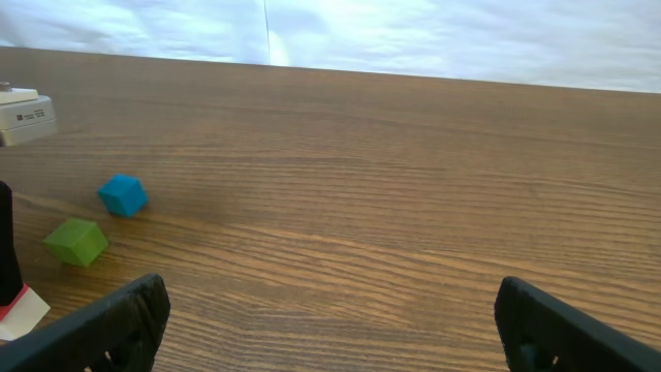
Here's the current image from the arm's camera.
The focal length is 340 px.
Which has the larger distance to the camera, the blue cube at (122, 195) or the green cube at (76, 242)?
The blue cube is deeper.
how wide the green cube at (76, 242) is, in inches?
Somewhere near 1.5 inches.
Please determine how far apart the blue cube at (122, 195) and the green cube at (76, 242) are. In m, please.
0.057 metres
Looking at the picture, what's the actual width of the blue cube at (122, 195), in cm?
4.0 centimetres or so.
